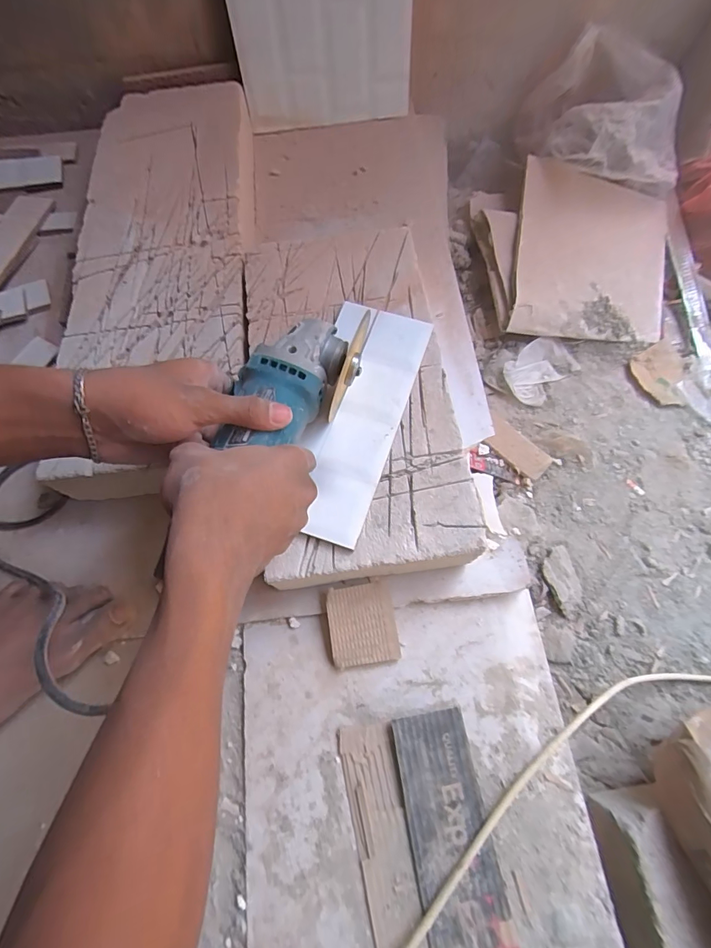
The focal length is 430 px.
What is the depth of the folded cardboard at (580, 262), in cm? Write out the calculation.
Edges: (470, 227), (667, 227)
Real size ≈ 32.5 cm
Apparent size = 667 - 470 = 197 px
Depth = focal length · real size / apparent size = 430 · 32.5 / 197 = 70.9 cm
